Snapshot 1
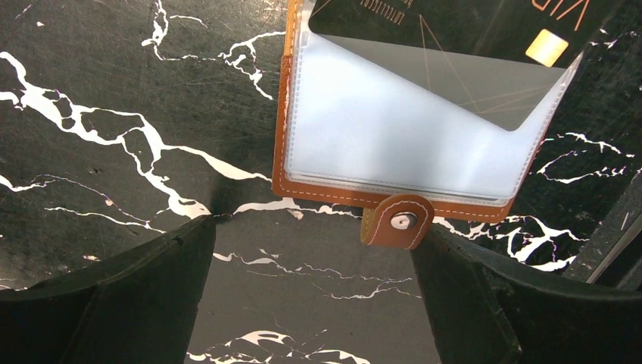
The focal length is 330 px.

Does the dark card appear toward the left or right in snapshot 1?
right
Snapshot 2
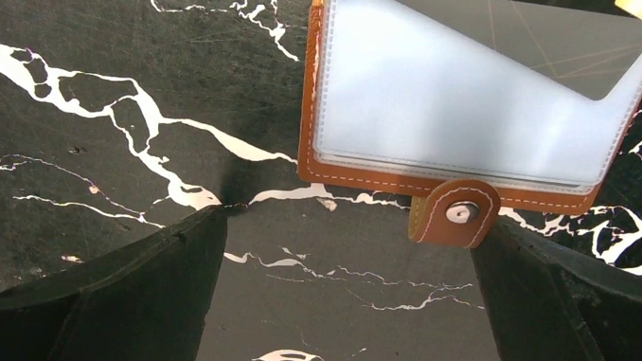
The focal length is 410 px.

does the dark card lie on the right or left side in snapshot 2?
right
